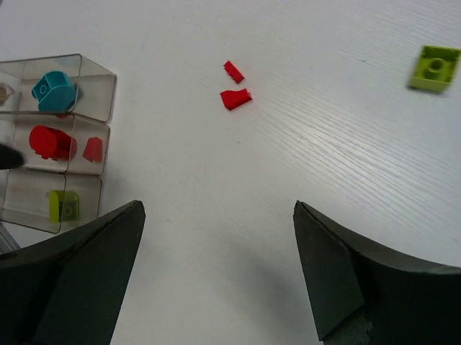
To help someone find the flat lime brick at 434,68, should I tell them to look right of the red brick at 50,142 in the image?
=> yes
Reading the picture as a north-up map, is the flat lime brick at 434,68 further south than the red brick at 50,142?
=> no
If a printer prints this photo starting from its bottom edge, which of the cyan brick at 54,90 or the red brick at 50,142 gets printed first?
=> the red brick
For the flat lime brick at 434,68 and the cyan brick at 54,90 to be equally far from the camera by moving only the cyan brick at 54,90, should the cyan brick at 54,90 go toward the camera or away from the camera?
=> toward the camera
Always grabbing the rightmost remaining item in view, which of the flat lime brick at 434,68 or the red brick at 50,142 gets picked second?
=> the red brick
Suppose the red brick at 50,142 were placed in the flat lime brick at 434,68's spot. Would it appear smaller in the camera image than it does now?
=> no
